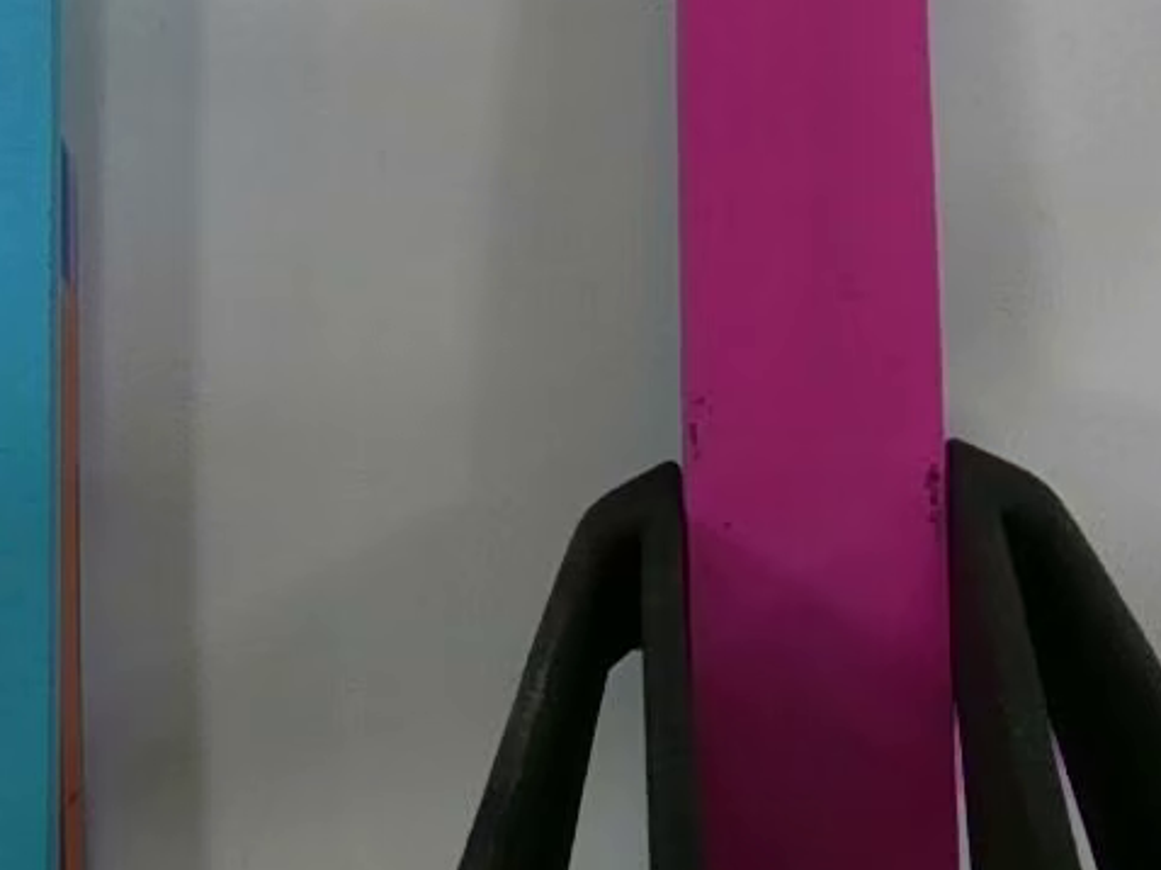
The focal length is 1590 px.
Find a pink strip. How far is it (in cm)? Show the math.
Location: (807, 176)
Edges: (682, 490), (947, 474)
Size in the image = sqrt((947 - 682)^2 + (490 - 474)^2) = 265 px
Actual size ≈ 2.1 cm
Distance = focal length * actual size / size in the image = 1590 * 2.1 / 265 = 12.6 cm
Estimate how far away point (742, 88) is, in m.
0.127
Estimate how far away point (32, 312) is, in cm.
11.9
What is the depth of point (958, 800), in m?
0.123
